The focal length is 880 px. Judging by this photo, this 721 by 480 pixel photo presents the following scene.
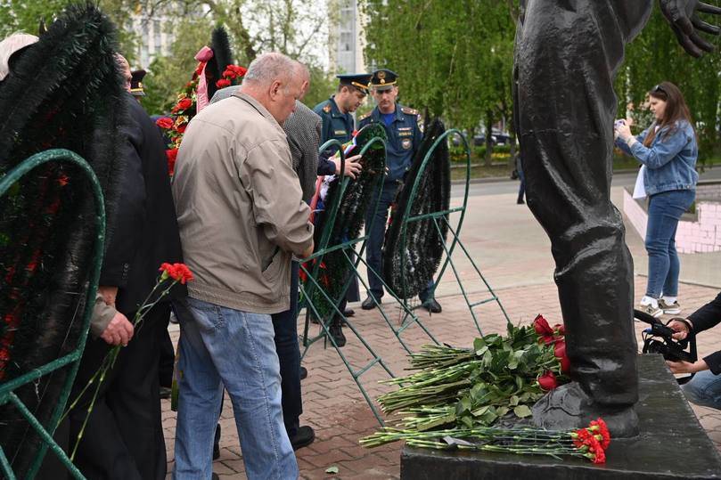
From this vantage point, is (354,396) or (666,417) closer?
(666,417)

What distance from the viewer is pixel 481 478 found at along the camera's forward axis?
10.7ft

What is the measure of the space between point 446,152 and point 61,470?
434 cm

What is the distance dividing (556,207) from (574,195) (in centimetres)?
8

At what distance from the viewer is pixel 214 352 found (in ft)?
12.0

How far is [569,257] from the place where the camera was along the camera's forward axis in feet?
11.6

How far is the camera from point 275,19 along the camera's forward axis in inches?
1136

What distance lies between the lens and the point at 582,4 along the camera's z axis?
340 centimetres

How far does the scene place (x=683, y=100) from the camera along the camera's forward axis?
312 inches

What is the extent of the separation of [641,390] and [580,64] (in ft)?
5.06

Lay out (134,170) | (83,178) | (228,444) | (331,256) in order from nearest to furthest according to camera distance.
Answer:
(83,178), (134,170), (228,444), (331,256)

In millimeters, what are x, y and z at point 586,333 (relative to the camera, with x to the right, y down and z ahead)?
(903, 373, 3490)

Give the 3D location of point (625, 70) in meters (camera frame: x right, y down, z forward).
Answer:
(4.42, -2.82, 14.60)

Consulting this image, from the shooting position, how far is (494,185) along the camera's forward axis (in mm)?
28328

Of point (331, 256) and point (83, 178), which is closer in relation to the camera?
point (83, 178)

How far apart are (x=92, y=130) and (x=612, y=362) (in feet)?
7.18

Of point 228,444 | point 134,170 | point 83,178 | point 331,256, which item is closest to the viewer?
point 83,178

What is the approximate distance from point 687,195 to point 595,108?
4.92 meters

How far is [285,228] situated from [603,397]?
4.71ft

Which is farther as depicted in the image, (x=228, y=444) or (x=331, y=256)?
(x=331, y=256)

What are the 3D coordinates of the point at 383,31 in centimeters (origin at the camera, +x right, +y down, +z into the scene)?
(59, -531, 2227)

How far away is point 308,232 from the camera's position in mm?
3672

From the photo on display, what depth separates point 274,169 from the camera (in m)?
3.55
